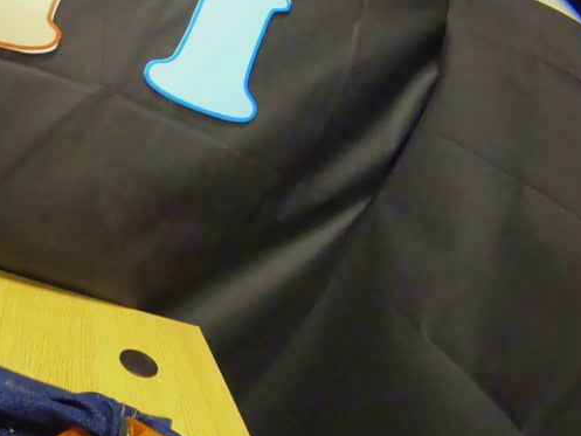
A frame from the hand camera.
the spot at (375, 405) depth ... 596 mm.
the table at (15, 310) distance from lens ... 335 mm.
the spot at (377, 45) camera range ... 539 mm.
